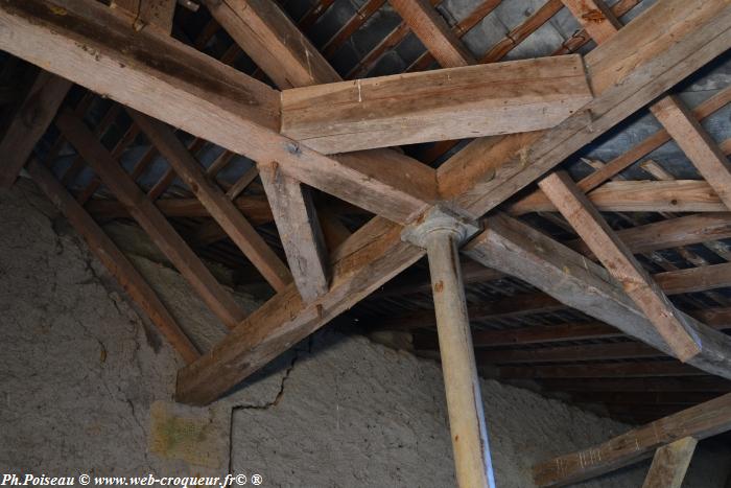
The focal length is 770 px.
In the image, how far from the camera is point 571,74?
6.61 ft

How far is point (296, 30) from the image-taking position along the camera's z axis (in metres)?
2.17

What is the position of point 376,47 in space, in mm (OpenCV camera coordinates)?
(34, -614, 2393)

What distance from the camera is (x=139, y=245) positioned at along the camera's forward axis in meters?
3.57

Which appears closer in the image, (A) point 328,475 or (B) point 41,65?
(B) point 41,65

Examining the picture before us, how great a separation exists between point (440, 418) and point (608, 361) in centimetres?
104

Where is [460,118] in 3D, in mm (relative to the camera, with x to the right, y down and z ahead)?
(254, -337, 2055)

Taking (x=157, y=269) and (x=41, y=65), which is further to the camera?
(x=157, y=269)

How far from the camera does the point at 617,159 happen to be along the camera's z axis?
2.45 meters

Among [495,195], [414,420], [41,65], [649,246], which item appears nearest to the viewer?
[41,65]

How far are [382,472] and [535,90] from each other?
225 centimetres

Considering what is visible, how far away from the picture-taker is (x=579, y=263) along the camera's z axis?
9.05 feet

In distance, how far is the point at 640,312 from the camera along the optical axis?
2.86m

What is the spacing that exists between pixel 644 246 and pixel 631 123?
0.63m

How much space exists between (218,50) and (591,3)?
1312 millimetres

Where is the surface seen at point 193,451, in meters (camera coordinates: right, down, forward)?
(-0.70, 0.85, 3.13)

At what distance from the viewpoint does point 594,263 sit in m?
2.84

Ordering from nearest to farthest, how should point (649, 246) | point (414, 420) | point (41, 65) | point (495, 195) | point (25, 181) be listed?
point (41, 65)
point (495, 195)
point (649, 246)
point (25, 181)
point (414, 420)

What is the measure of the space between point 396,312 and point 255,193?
127 centimetres

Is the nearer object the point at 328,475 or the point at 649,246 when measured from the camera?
the point at 649,246

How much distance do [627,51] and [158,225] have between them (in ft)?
6.60

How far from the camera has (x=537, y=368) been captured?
4504mm

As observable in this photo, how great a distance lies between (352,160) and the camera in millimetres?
2186
